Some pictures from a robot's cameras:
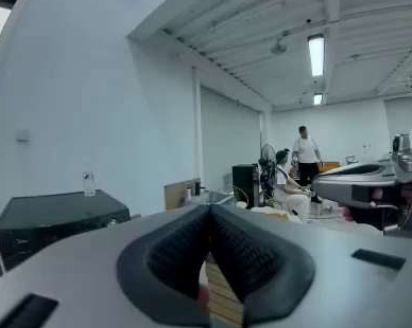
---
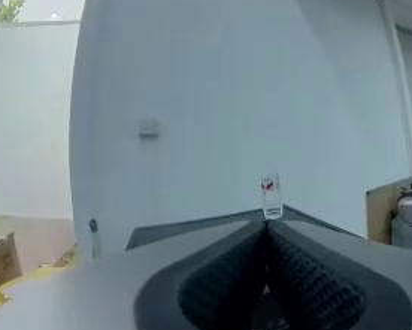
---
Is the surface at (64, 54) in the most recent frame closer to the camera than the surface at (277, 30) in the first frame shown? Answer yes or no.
Yes.
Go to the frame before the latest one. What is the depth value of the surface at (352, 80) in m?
2.76
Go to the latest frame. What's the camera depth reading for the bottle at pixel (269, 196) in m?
0.83
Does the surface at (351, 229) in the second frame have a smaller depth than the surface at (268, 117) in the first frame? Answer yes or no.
Yes.
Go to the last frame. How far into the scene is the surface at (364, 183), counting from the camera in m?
1.39
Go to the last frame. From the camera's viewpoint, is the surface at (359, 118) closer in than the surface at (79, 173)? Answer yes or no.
No.
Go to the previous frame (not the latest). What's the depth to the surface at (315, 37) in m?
1.26
